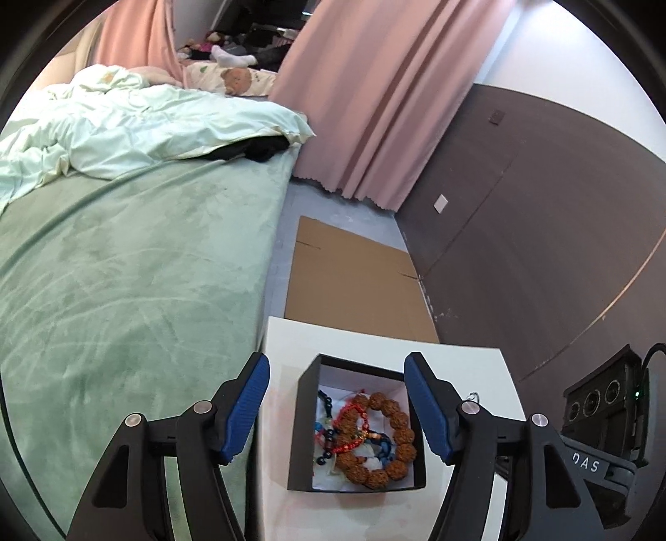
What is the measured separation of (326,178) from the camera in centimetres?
149.9

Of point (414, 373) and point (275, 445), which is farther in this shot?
point (275, 445)

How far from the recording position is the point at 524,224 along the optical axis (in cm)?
74.5

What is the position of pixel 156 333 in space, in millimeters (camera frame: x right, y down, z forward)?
(-178, 44, 209)

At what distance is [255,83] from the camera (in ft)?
3.600

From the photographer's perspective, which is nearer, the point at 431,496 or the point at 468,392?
the point at 431,496

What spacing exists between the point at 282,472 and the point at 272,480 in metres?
0.013

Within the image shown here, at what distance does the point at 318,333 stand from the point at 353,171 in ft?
4.564

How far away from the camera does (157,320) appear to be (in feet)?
0.713

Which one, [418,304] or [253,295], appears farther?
[418,304]

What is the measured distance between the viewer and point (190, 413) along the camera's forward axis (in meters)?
0.068

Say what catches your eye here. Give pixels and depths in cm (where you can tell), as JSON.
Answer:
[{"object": "green bed", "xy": [124, 271], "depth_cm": 23.0}, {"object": "red cord bracelet", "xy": [354, 416]}, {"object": "brown bead bracelet", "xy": [393, 441]}, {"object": "white table", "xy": [458, 366], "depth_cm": 35.5}]

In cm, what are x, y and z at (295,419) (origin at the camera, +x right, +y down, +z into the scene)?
(-3.7, 12.0, 21.4)

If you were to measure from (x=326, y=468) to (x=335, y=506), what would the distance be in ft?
0.141

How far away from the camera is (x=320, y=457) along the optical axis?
0.578 ft

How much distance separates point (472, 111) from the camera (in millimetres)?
1079

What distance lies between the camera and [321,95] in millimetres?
1131

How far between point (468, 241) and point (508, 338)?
1.600 ft
